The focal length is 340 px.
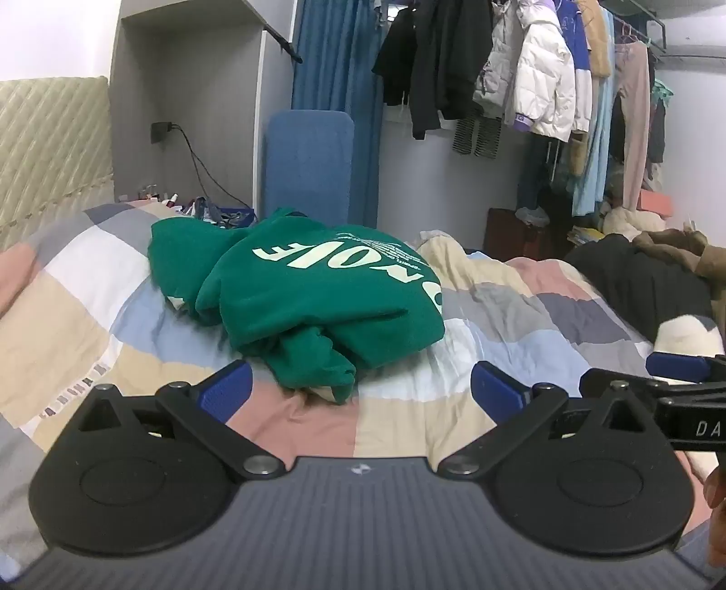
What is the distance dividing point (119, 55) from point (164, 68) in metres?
0.333

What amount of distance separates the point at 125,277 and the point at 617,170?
81.64 inches

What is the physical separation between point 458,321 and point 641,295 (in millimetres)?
444

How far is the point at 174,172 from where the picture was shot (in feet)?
4.071

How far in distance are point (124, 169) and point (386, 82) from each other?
1.516m

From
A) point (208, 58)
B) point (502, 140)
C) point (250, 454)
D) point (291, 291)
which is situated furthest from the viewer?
point (502, 140)

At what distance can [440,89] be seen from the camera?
1125 millimetres

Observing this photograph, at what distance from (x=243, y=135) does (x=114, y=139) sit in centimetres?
53.6

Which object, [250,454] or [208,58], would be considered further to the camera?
[208,58]

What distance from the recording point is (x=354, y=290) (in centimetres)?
42.4

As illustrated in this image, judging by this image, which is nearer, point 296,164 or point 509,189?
point 296,164

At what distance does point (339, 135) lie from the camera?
49.92 inches

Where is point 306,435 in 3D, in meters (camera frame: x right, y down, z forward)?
(-0.063, 0.163, 0.340)

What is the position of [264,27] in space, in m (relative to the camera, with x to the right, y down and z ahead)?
(-0.403, -1.047, 1.031)

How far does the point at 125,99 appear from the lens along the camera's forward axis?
853 millimetres

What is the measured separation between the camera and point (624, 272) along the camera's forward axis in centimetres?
61.9

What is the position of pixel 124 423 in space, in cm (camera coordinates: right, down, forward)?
(-6.1, 3.5, 6.4)

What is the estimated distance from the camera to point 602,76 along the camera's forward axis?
1.053 metres

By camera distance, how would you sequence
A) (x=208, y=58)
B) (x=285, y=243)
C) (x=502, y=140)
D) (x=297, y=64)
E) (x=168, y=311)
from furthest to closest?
(x=502, y=140) > (x=297, y=64) > (x=208, y=58) > (x=285, y=243) > (x=168, y=311)

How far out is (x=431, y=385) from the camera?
0.433m

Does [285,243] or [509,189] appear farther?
[509,189]

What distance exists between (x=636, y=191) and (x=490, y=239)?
117.6 cm

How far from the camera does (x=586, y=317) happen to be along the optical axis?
59.2 centimetres
